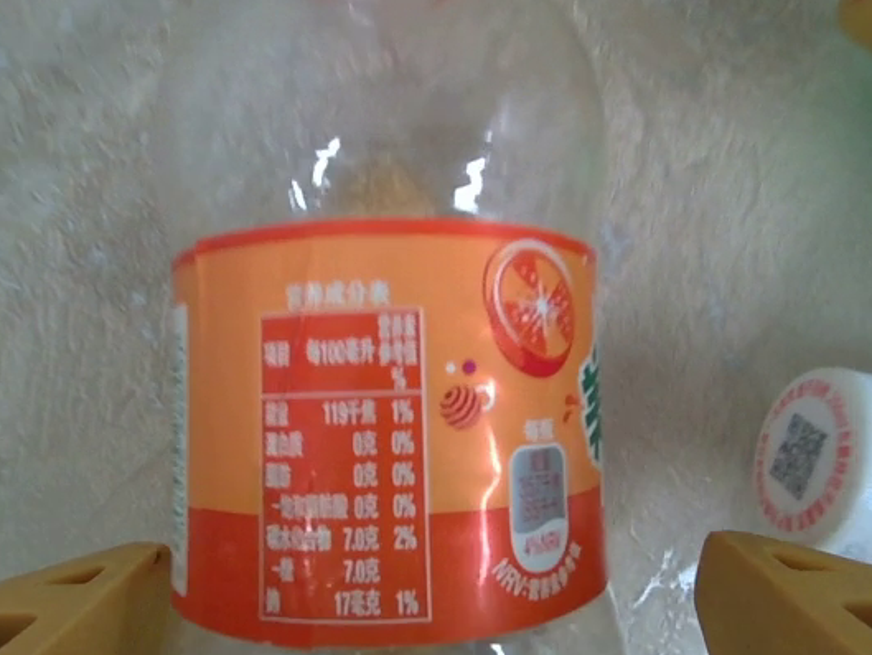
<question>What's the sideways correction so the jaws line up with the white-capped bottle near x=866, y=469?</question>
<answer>It comes to 0.06 meters right.</answer>
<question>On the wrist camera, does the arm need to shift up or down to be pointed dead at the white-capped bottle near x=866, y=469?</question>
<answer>Go up.</answer>
